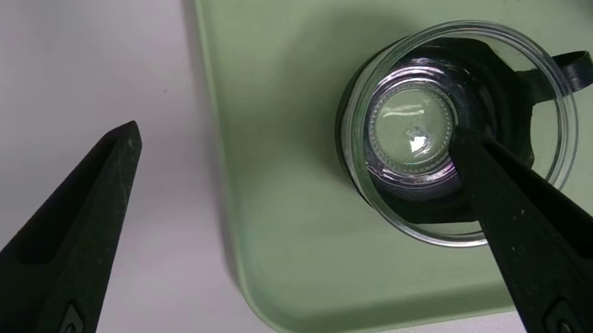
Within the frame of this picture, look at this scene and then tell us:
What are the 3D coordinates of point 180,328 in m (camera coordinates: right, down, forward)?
(-0.056, 0.078, 0.199)

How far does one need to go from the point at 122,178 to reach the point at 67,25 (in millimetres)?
109

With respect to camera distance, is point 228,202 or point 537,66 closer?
point 537,66

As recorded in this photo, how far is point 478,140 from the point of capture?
11.3 centimetres

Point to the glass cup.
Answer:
(399,63)

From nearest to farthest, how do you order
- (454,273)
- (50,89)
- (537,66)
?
(537,66)
(50,89)
(454,273)

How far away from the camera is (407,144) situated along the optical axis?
0.636 feet

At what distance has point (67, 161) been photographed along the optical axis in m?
0.181

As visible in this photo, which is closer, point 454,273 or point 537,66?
point 537,66

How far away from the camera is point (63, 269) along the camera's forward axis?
0.071m

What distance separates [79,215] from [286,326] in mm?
138

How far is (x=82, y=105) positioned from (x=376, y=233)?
0.147 meters

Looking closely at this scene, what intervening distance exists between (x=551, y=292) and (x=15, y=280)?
99 mm

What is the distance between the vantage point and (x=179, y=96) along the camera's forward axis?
18.3 centimetres

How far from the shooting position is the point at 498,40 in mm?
159

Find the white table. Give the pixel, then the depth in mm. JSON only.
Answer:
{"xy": [10, 42], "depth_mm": 171}

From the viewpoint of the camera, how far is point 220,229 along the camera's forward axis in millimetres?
194

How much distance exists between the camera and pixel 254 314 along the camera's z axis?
20.1 cm

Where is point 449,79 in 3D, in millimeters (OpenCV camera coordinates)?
(64, -37, 181)
